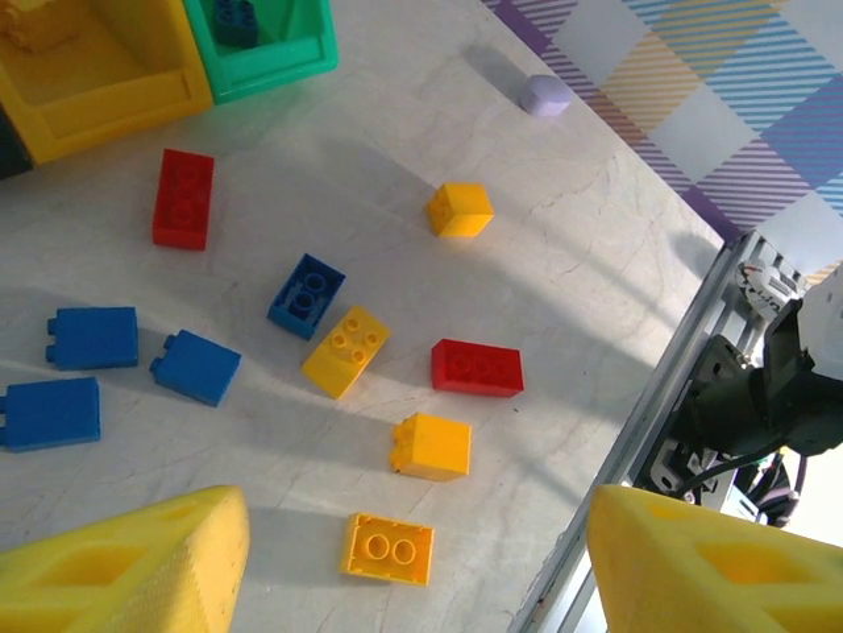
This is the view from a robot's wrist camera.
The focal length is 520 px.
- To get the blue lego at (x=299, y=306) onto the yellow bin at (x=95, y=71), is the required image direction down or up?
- up
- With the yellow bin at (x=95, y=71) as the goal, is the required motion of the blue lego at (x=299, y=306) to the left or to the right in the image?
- left
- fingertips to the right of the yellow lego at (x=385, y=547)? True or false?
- true
